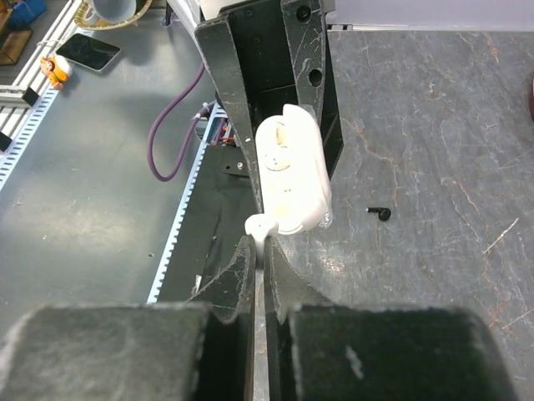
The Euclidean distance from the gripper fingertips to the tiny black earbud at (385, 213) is 33 cm.
